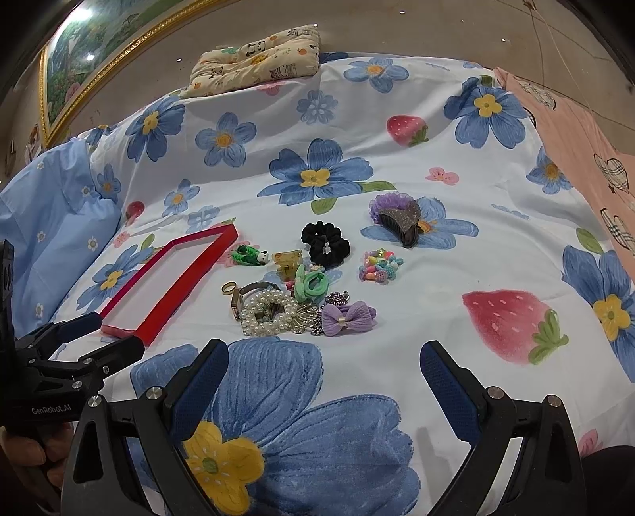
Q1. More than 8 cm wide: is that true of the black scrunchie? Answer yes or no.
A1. No.

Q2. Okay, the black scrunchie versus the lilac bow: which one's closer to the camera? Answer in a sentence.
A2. That would be the lilac bow.

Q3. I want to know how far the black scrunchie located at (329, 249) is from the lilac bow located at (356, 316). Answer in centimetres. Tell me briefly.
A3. 14.1 cm or so.

